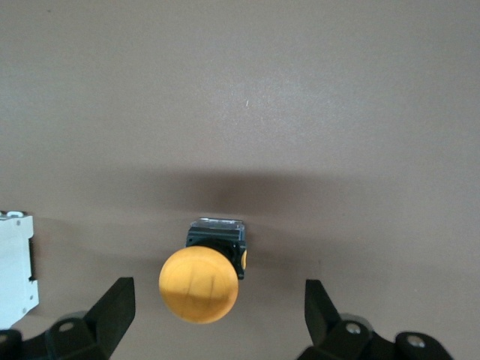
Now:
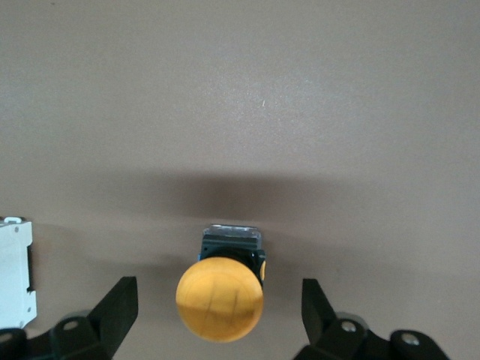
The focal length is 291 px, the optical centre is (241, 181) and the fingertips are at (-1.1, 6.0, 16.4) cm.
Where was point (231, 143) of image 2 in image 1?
[217, 141]
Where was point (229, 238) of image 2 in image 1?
[213, 230]
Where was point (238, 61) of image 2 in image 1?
[222, 64]
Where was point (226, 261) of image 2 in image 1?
[204, 250]
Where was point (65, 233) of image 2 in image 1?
[64, 226]
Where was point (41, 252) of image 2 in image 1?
[42, 244]
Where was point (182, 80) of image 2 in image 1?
[171, 82]
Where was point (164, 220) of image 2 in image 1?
[156, 214]
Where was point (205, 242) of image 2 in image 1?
[190, 234]
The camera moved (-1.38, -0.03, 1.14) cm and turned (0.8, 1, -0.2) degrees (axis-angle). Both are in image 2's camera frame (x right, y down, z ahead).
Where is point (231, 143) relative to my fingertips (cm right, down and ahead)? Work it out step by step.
In image 1: (217, 141)
Lens distortion: small
Without the rotation = (217, 141) rotated by (-0.8, -1, 0.2) degrees = (212, 145)
Shift in x = 212 − 231 = -19 px
Pixels from centre = 212 − 241 = -29 px
Depth = (focal length × move right − pixels from centre × move ahead) ÷ shift = (291 × (-1.38) − (-29) × 1.14) ÷ (-19) = (-401.58 − (-33.06)) ÷ (-19) = -368.52 ÷ (-19) = 19.4 cm
Right of the camera = (x − centre x) × depth ÷ focal length = (231 − 241) × 19.4 ÷ 291 = -0.7 cm
Down from the camera = (y − centre y) × depth ÷ focal length = (143 − 181) × 19.4 ÷ 291 = -2.5 cm
From the fingertips = (right, down, depth) − fingertips = (-0.7, -2.5, 19.4) − (-1.1, 6.0, 16.4) = (0.4, -8.5, 3.0) cm
Would closing now pinch that exact spot? no
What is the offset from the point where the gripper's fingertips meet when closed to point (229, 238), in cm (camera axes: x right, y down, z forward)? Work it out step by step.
In image 1: (213, 230)
Lens distortion: small
Without the rotation = (213, 230) rotated by (-0.8, -1, 0.2) degrees = (208, 234)
Shift in x = 208 − 229 = -21 px
Pixels from centre = 208 − 241 = -33 px
Depth = (focal length × move right − pixels from centre × move ahead) ÷ shift = (291 × (-1.38) − (-33) × 1.14) ÷ (-21) = (-401.58 − (-37.62)) ÷ (-21) = -363.96 ÷ (-21) = 17.3 cm
Right of the camera = (x − centre x) × depth ÷ focal length = (229 − 241) × 17.3 ÷ 291 = -0.7 cm
Down from the camera = (y − centre y) × depth ÷ focal length = (238 − 181) × 17.3 ÷ 291 = 3.4 cm
From the fingertips = (right, down, depth) − fingertips = (-0.7, 3.4, 17.3) − (-1.1, 6.0, 16.4) = (0.4, -2.6, 0.9) cm
Would closing now pinch that exact spot? no
